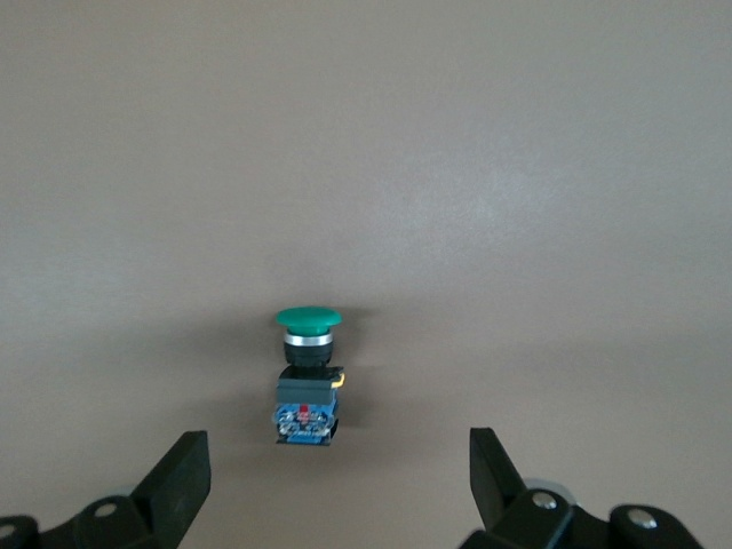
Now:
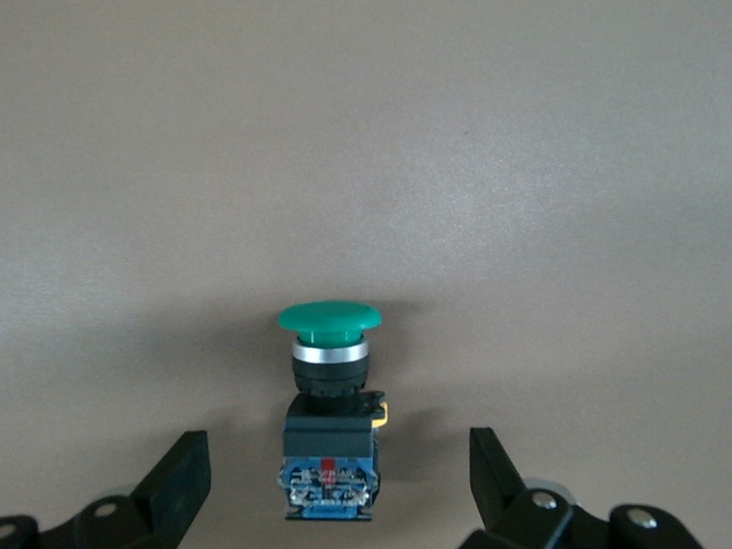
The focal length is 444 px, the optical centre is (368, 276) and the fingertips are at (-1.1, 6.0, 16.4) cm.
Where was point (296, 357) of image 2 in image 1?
[286, 341]
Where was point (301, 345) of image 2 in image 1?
[289, 334]
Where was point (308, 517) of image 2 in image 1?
[290, 442]
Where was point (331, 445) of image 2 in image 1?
[306, 397]
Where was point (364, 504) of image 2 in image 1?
[325, 435]
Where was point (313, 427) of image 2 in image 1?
[296, 385]
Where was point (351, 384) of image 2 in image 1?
[320, 360]
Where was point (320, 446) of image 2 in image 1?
[300, 397]
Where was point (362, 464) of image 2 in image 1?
[325, 409]
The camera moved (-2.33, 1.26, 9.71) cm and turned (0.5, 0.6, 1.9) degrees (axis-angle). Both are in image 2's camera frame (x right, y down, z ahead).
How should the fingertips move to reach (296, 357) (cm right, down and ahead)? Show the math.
In image 1: (286, 341)
Lens distortion: small
Without the rotation = (286, 341) rotated by (-0.5, -0.6, -1.9) degrees = (283, 348)
Shift in x = 283 - 296 = -13 px
Pixels from centre = 283 - 368 = -85 px
Depth = (focal length * move right - pixels from centre * move ahead) / shift = (444 * (-2.33) - (-85) * 9.71) / (-13) = (-1034.52 - (-825.35)) / (-13) = -209.17 / (-13) = 16.1 cm
Right of the camera = (x - centre x) * depth / focal length = (296 - 368) * 16.1 / 444 = -2.6 cm
Down from the camera = (y - centre y) * depth / focal length = (357 - 276) * 16.1 / 444 = 2.9 cm
Offset = (right, down, depth) - fingertips = (-2.6, 2.9, 16.1) - (-1.1, 6.0, 16.4) = (-1.5, -3.1, -0.3) cm
If I closed now, would that point be between the fingertips? no
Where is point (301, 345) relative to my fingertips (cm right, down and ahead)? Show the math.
In image 1: (289, 334)
Lens distortion: small
Without the rotation = (289, 334) rotated by (-0.5, -0.6, -1.9) degrees = (286, 341)
Shift in x = 286 - 301 = -15 px
Pixels from centre = 286 - 368 = -82 px
Depth = (focal length * move right - pixels from centre * move ahead) / shift = (444 * (-2.33) - (-82) * 9.71) / (-15) = (-1034.52 - (-796.22)) / (-15) = -238.3 / (-15) = 15.9 cm
Right of the camera = (x - centre x) * depth / focal length = (301 - 368) * 15.9 / 444 = -2.4 cm
Down from the camera = (y - centre y) * depth / focal length = (345 - 276) * 15.9 / 444 = 2.5 cm
Offset = (right, down, depth) - fingertips = (-2.4, 2.5, 15.9) - (-1.1, 6.0, 16.4) = (-1.3, -3.5, -0.5) cm
If I closed now, would that point be between the fingertips? no
